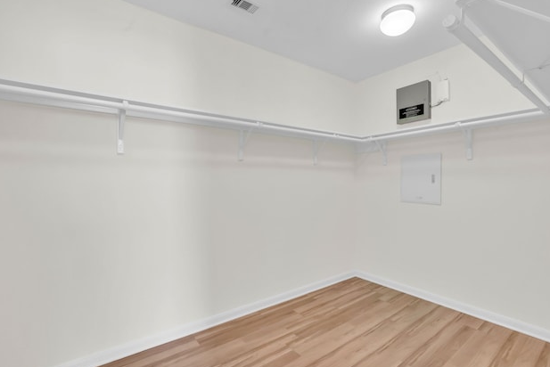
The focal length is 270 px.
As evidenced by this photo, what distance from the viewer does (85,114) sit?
5.49ft

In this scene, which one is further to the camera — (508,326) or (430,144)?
(430,144)

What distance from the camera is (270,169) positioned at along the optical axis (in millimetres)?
2526

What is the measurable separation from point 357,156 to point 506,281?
6.01 feet

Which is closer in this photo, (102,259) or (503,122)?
(102,259)

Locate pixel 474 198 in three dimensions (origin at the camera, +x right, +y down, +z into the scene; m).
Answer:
(1.75, 0.13, 2.32)

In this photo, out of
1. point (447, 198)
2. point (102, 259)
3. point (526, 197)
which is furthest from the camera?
point (447, 198)

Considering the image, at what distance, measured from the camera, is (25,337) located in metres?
1.50

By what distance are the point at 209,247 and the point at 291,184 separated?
3.34 ft

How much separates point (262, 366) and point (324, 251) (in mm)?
1475

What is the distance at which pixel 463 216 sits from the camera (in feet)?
7.84

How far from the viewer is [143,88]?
6.19 ft

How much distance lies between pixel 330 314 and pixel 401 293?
94cm

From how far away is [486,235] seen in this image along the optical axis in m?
2.26

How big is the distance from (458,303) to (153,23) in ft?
11.2

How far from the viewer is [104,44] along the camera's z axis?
68.6 inches

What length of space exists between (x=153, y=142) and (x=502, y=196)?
2780 millimetres

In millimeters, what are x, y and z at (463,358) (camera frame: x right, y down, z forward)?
(1253, 1162, 1754)

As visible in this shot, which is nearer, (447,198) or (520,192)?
(520,192)

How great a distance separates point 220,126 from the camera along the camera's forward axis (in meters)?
2.20

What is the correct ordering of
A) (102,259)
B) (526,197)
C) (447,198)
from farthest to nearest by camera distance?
(447,198) → (526,197) → (102,259)

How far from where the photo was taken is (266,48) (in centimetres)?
247

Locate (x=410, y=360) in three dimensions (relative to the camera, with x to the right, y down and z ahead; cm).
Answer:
(89, 117, 175)
